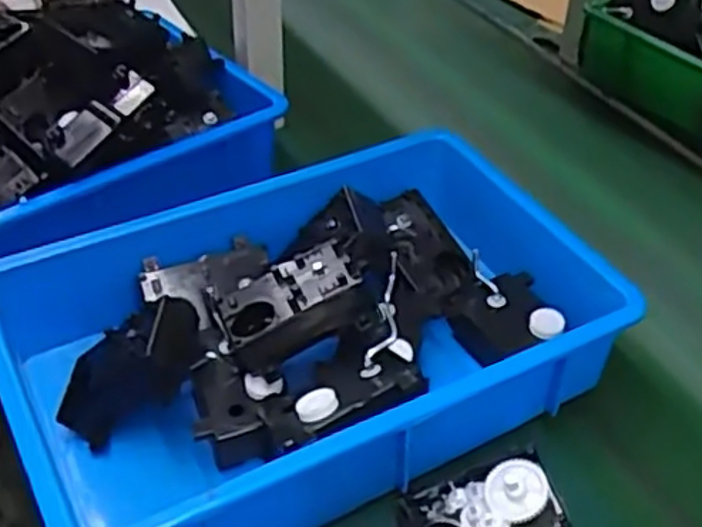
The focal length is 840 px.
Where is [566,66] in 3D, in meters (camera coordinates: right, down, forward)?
(0.277, -0.253, 1.050)

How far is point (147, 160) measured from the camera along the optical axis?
737 mm

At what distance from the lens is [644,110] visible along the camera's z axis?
0.965m

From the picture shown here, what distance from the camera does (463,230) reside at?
71.4cm

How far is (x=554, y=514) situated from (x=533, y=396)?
8.8 centimetres

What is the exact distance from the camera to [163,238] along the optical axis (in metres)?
0.679

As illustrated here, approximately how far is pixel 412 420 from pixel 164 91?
393 mm

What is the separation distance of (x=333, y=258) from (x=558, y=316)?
0.576ft

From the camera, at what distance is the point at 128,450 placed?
61.5 cm

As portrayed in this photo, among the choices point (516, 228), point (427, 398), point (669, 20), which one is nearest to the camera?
point (427, 398)

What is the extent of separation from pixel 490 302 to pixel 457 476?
152mm

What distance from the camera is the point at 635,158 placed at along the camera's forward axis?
93.7 cm

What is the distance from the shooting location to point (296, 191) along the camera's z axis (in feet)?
2.305

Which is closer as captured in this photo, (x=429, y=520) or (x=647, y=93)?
(x=429, y=520)

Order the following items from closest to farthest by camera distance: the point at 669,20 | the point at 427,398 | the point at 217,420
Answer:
1. the point at 427,398
2. the point at 217,420
3. the point at 669,20

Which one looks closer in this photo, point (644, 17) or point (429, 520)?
point (429, 520)

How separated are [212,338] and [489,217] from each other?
9.66 inches

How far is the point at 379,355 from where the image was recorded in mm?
568

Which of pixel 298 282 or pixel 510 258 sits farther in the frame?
pixel 510 258

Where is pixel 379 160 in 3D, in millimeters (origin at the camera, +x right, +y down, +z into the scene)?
(25, -89, 717)

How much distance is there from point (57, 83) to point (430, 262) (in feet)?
1.161

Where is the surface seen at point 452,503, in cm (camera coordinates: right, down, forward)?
(6.8, 15.9, 55.6)

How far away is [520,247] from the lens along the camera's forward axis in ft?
2.245
